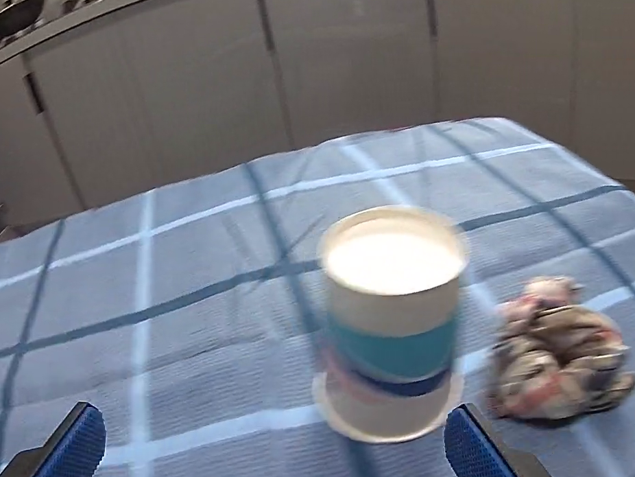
### To put the cloth seen at 559,354 at the image centre by sliding the object itself, should it move right or left?
Left.

### Pulling the cloth seen at 559,354 toward the side edge of the photo it's closest to: right or left?
Right.

